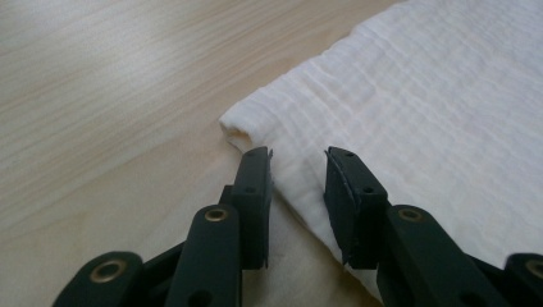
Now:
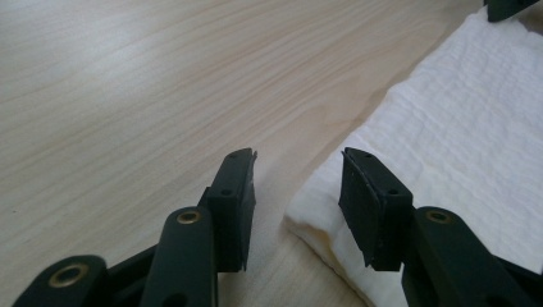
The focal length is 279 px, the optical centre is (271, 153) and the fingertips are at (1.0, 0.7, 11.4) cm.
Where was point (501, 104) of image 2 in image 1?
[484, 40]
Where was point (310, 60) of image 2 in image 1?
[279, 17]
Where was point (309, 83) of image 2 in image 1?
[275, 38]
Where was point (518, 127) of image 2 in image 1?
[502, 61]
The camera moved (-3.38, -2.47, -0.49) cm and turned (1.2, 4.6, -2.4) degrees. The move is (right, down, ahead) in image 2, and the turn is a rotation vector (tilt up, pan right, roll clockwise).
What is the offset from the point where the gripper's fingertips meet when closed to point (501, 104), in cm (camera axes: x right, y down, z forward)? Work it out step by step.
In image 1: (484, 40)
Lens distortion: small
With the camera's turn undone = (484, 40) rotated by (-1.2, -4.6, 2.4) degrees = (453, 61)
Disparity in x = 453 - 501 = -48 px
Pixels from centre = 453 - 271 = 182 px
Depth = (focal length · move right - pixels from centre · move ahead) / disparity = (279 · (-3.38) - 182 · (-0.49)) / (-48) = (-943.02 - (-89.18)) / (-48) = -853.84 / (-48) = 17.8 cm
Right of the camera = (x - centre x) · depth / focal length = (501 - 271) · 17.8 / 279 = 14.7 cm
Down from the camera = (y - centre y) · depth / focal length = (104 - 153) · 17.8 / 279 = -3.1 cm
Offset = (right, down, depth) - fingertips = (14.7, -3.1, 17.8) - (1.0, 0.7, 11.4) = (13.7, -3.8, 6.4) cm
Is that point where the fingertips would close? no
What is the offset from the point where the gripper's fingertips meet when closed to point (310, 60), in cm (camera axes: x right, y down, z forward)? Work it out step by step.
In image 1: (279, 17)
Lens distortion: small
With the camera's turn undone = (279, 17) rotated by (-1.2, -4.6, 2.4) degrees = (262, 24)
Disparity in x = 262 - 310 = -48 px
Pixels from centre = 262 - 271 = -9 px
Depth = (focal length · move right - pixels from centre · move ahead) / disparity = (279 · (-3.38) - (-9) · (-0.49)) / (-48) = (-943.02 - 4.41) / (-48) = -947.43 / (-48) = 19.7 cm
Right of the camera = (x - centre x) · depth / focal length = (310 - 271) · 19.7 / 279 = 2.8 cm
Down from the camera = (y - centre y) · depth / focal length = (60 - 153) · 19.7 / 279 = -6.6 cm
Offset = (right, down, depth) - fingertips = (2.8, -6.6, 19.7) - (1.0, 0.7, 11.4) = (1.8, -7.3, 8.3) cm
Is that point where the fingertips would close? no
